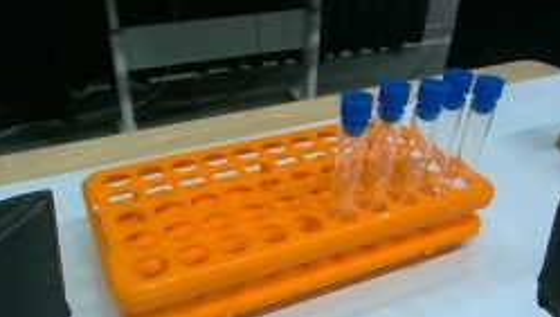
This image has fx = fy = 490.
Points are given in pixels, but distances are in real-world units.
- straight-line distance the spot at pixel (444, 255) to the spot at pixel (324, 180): 10 cm
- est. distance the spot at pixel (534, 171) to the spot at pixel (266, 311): 28 cm
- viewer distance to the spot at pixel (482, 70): 72 cm
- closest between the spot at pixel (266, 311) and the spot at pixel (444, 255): the spot at pixel (266, 311)
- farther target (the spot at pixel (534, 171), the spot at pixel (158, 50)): the spot at pixel (158, 50)
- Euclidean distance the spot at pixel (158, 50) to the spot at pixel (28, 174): 140 cm
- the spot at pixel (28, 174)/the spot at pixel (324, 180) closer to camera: the spot at pixel (324, 180)
